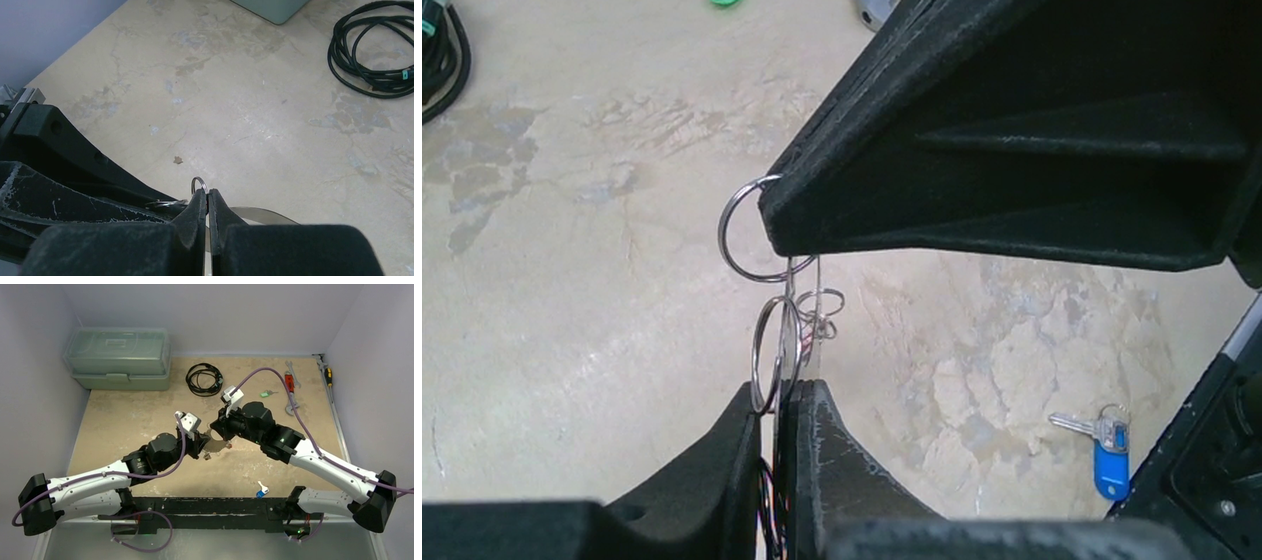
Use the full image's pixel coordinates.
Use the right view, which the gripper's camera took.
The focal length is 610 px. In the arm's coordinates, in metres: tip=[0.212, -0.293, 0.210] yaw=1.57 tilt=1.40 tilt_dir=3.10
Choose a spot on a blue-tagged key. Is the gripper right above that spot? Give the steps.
Blue-tagged key: at (1102, 450)
Going straight down, the gripper lands at: (721, 530)
Offset right in the picture: about 0.233 m
Offset up in the picture: about 0.055 m
Picture right, in the arm's axes = (cos(yaw), sin(yaw)) = (cos(1.57), sin(1.57)) = (0.001, 1.000)
Picture up, in the arm's axes = (-sin(yaw), cos(yaw)) = (-1.000, 0.001)
Move = offset right * picture right + offset up * picture up = 0.233 * (0.001, 1.000) + 0.055 * (-1.000, 0.001) = (-0.055, 0.233) m
Target = tip + move = (0.212, -0.293) + (-0.055, 0.233) = (0.157, -0.060) m
Length of the move = sqrt((-0.055)^2 + 0.233^2) = 0.239 m
Lined up (within 0.02 m)? 0.239 >= 0.02, so no
